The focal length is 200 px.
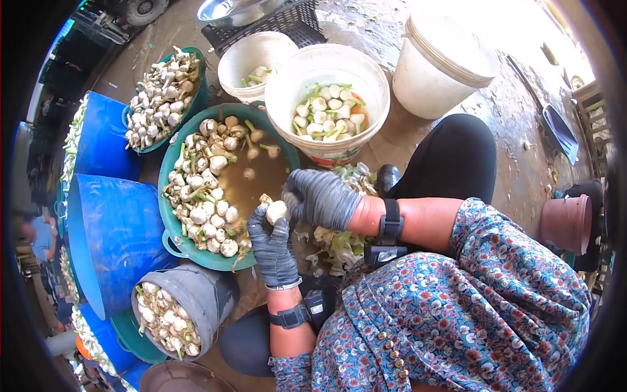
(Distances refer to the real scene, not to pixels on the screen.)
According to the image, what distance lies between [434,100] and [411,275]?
567 millimetres

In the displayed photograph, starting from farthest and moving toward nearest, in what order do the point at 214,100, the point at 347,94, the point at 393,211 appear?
the point at 214,100
the point at 347,94
the point at 393,211

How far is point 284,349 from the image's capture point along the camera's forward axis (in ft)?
0.933

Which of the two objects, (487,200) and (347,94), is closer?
(487,200)

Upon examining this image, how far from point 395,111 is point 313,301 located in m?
0.750

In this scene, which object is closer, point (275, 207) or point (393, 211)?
point (393, 211)

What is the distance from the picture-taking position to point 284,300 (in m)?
0.305

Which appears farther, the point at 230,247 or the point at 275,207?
the point at 230,247

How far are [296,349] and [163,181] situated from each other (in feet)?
2.334

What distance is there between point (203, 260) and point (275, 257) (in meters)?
0.420

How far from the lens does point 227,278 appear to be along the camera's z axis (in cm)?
66.5

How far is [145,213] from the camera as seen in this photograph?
0.582 meters

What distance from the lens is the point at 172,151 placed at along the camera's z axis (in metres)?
0.598

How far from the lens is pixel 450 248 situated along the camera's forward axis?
10.13 inches

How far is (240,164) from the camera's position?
0.616 meters

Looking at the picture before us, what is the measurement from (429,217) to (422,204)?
24 mm

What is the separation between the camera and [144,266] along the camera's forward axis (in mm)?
529

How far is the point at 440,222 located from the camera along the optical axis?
26.0cm

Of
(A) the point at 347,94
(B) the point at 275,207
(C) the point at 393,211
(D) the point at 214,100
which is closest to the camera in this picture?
(C) the point at 393,211

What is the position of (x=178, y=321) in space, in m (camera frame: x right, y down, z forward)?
(-0.386, 0.344, 0.390)

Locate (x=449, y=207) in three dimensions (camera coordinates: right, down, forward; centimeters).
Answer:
(21.0, 1.3, 26.2)

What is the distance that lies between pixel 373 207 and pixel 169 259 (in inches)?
34.42

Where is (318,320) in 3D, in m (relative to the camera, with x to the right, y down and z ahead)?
(0.006, 0.217, 0.316)
